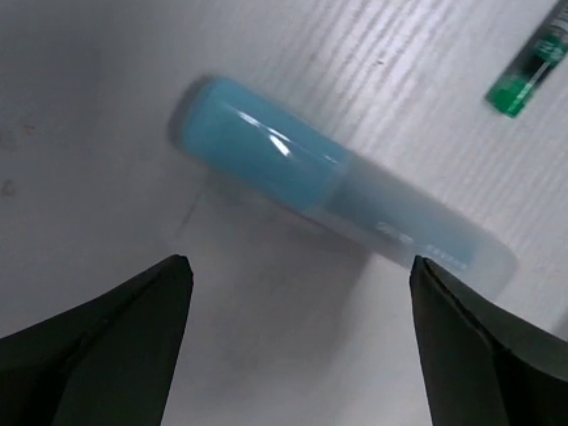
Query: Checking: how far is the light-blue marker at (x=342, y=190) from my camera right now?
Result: Roughly 0.160 meters
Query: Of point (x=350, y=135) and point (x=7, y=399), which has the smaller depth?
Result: Point (x=7, y=399)
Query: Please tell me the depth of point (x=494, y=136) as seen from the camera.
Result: Roughly 0.162 meters
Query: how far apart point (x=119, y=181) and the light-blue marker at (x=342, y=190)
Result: Roughly 0.068 meters
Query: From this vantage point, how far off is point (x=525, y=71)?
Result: Roughly 0.152 meters
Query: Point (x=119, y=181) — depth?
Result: Roughly 0.158 meters
